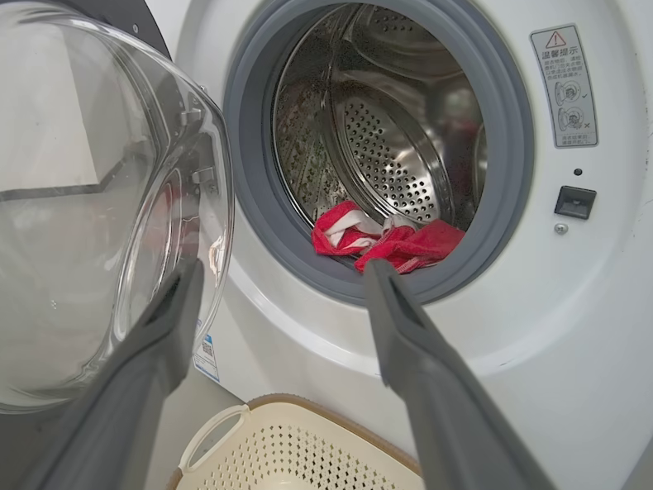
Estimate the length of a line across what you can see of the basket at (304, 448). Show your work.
Physical span ~ 25.6 cm
Opposite edges: (186, 448), (397, 448)
Span in the image = 397 - 186 = 211 px
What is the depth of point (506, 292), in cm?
35.6
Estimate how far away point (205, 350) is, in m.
0.732
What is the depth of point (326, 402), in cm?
55.1
